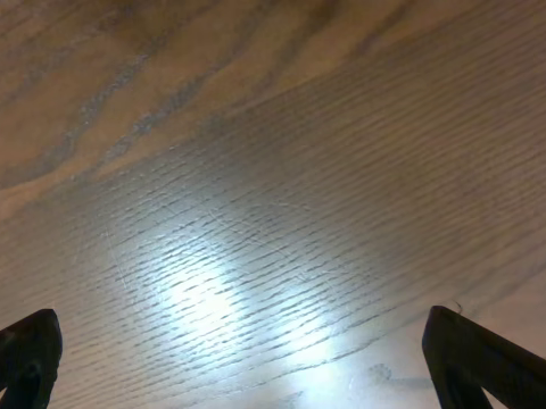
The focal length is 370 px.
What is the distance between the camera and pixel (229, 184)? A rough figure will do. Estimated at 195 millimeters.
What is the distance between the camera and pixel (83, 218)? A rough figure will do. Estimated at 193 millimeters.
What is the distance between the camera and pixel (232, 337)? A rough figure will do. Estimated at 227 millimeters.
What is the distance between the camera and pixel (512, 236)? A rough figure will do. Estimated at 221 millimeters.
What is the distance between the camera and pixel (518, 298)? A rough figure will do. Estimated at 235 millimeters.
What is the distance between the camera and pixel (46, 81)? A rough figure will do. Estimated at 169 millimeters.
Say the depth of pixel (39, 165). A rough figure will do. Somewhere near 182 millimeters.
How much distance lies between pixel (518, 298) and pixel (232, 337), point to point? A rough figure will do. It's about 174 millimeters.
